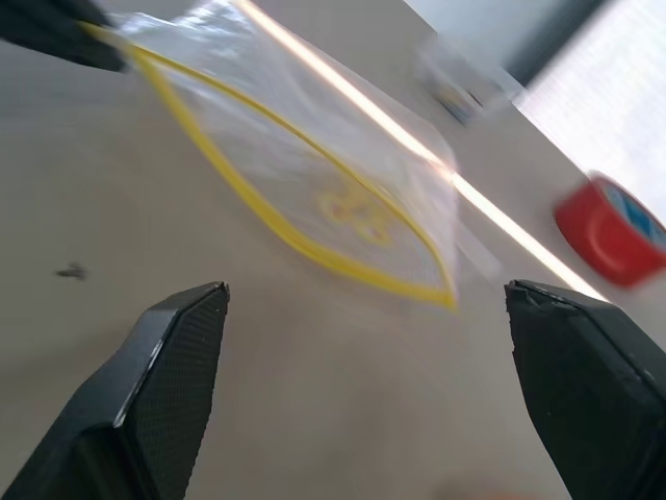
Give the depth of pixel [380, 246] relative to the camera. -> around 22.7 cm
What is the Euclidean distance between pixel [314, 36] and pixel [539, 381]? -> around 38.6 cm
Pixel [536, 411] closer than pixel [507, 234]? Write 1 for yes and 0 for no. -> 1
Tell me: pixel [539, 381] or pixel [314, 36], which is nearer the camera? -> pixel [539, 381]
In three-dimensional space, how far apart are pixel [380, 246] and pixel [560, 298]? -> around 14.9 cm
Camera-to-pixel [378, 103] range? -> around 35.9 cm
